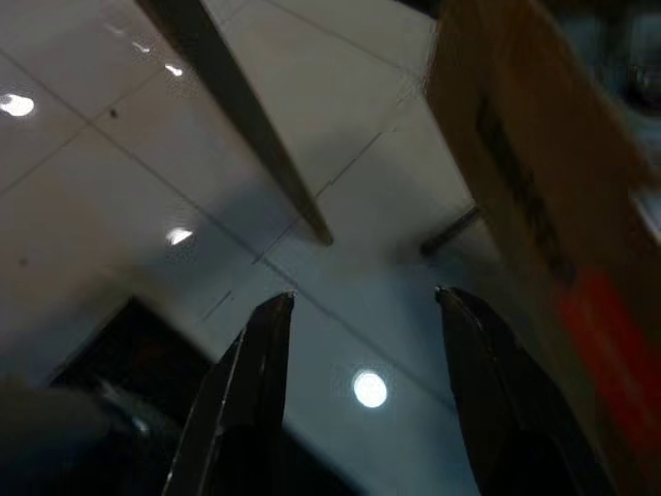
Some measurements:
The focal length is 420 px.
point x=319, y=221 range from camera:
79 cm
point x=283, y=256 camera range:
89 cm
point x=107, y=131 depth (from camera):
106 cm
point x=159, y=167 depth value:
104 cm
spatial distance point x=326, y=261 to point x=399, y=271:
16 cm
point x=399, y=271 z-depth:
88 cm
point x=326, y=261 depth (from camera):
91 cm
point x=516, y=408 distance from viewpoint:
7 cm
